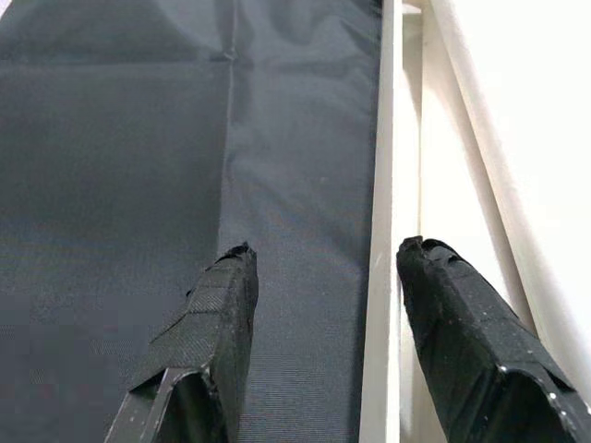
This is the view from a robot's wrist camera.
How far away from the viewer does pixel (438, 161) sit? About 163 millimeters
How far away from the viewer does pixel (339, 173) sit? About 168 millimeters
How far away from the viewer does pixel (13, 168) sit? About 161 millimeters
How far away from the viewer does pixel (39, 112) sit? About 177 millimeters
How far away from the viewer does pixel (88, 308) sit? About 132 millimeters
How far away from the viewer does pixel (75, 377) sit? About 120 millimeters
